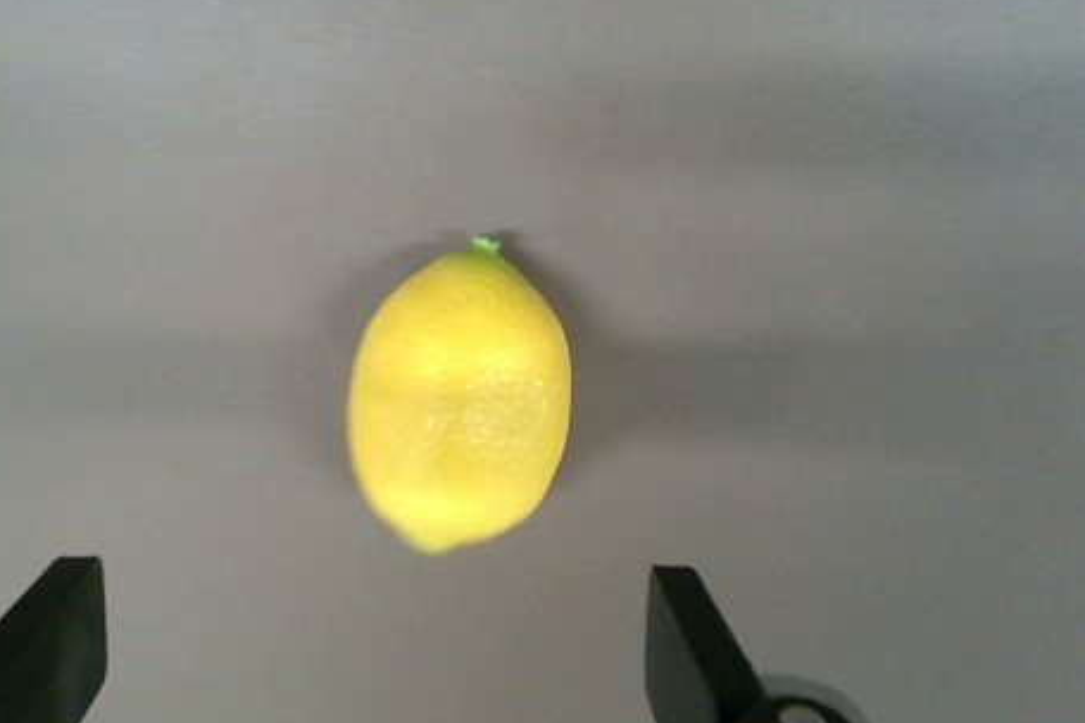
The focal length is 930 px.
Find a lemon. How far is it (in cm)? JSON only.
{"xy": [462, 360], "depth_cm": 23.5}
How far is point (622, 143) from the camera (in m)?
0.26
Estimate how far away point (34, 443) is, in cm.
29.2
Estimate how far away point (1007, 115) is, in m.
0.25
